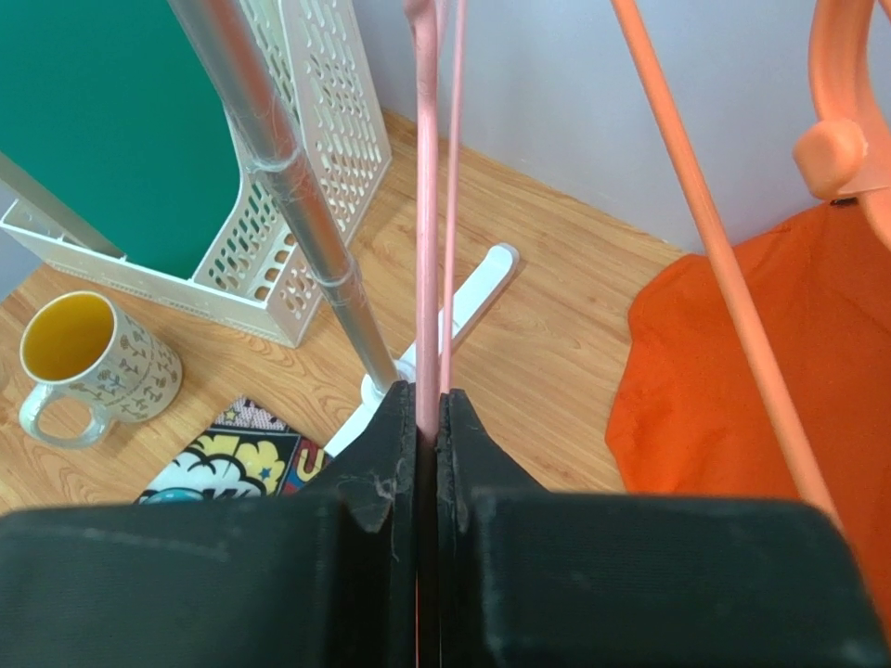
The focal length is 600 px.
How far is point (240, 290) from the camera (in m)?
0.63
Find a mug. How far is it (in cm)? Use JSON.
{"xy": [135, 369], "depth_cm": 53.1}
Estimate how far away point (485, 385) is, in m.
0.57
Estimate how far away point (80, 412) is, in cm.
60.5
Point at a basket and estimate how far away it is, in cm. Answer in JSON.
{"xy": [277, 286], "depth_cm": 54.3}
